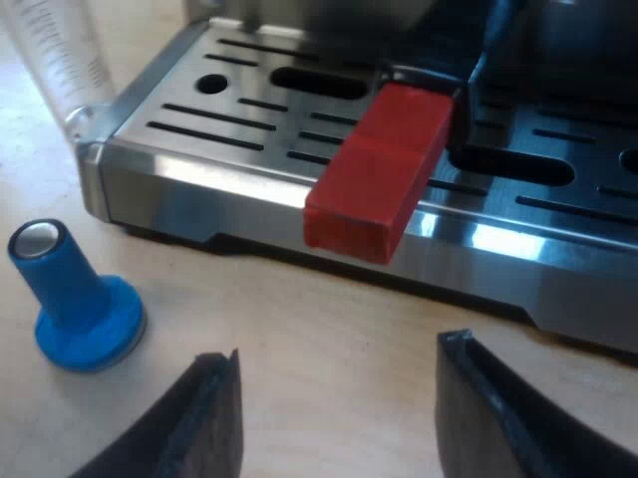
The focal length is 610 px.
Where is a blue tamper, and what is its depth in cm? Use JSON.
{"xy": [75, 299], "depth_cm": 27.1}
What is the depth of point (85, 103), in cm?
38.2
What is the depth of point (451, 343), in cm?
11.9
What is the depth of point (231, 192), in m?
0.291
